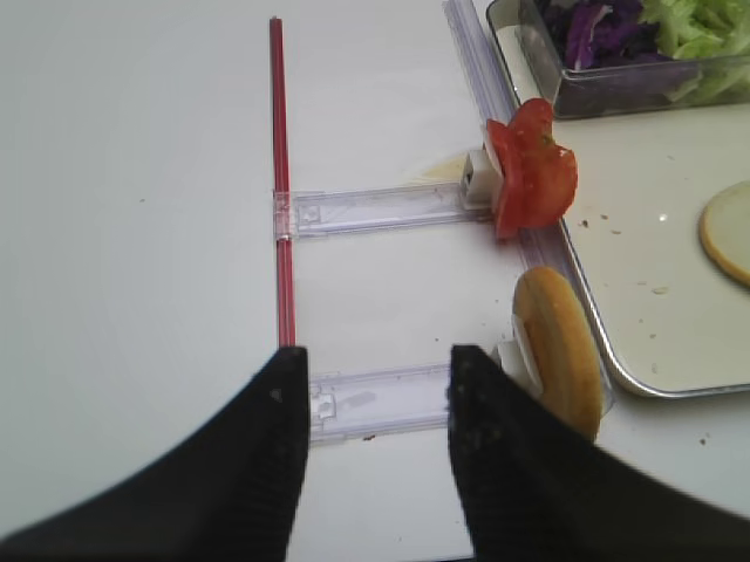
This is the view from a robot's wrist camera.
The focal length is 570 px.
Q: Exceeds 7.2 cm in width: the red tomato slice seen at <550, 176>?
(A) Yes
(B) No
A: (B) No
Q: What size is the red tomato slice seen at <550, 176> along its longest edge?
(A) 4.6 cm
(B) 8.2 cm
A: (A) 4.6 cm
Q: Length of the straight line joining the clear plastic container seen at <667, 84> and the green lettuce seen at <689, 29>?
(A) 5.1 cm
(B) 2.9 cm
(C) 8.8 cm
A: (A) 5.1 cm
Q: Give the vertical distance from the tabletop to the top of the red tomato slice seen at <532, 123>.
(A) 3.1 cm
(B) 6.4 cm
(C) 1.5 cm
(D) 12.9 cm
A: (B) 6.4 cm
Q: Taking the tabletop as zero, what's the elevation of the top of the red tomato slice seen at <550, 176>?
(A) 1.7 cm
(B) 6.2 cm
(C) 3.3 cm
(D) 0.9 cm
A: (B) 6.2 cm
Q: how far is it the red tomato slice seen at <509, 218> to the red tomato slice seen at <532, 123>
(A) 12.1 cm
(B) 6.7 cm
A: (B) 6.7 cm
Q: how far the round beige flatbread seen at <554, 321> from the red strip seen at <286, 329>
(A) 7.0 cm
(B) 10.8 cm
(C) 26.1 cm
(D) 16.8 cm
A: (D) 16.8 cm
